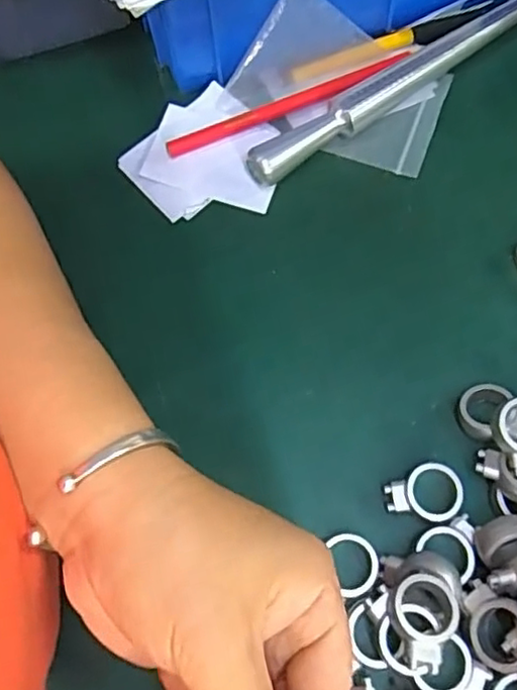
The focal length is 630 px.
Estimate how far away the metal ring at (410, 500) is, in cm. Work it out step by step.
Endpoints: (382, 492), (464, 492)
Actual span ≈ 3.7 cm
Span in the image = 464 - 382 = 82 px
Depth = focal length × actual span / span in the image = 630 × 3.7 / 82 = 28.4 cm
